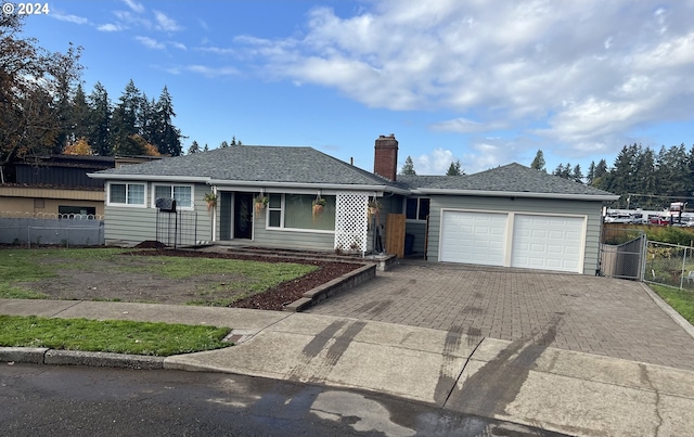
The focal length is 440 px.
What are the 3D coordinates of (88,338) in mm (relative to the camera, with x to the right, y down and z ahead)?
(-3212, 1495, 5516)

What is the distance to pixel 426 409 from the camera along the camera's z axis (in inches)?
166

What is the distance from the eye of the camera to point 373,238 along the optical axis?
49.4ft

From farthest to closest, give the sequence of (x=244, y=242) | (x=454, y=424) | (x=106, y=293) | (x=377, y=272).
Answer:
(x=244, y=242), (x=377, y=272), (x=106, y=293), (x=454, y=424)

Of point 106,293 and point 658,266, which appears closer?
point 106,293

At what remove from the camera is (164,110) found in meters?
75.2

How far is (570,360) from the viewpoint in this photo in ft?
17.9

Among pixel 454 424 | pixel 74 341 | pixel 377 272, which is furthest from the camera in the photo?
pixel 377 272

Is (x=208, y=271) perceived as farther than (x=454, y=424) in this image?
Yes

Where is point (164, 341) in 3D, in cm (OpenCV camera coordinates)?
(-228, 153, 554)

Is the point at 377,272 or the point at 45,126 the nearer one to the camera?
the point at 377,272

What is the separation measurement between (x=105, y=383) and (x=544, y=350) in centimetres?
523

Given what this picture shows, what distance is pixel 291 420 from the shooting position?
12.7ft

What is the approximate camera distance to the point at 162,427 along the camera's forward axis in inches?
144

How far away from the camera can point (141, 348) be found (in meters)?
5.23

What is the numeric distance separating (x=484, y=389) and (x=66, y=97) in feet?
78.5

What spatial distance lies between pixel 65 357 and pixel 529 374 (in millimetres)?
5265

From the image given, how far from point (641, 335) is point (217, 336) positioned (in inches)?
254

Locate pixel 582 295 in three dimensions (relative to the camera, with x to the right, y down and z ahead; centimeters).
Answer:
(564, 184, 1062)

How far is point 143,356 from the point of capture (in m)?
5.08

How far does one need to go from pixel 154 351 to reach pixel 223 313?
1774mm

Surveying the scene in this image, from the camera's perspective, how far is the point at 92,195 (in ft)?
87.0

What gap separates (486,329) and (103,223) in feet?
56.3
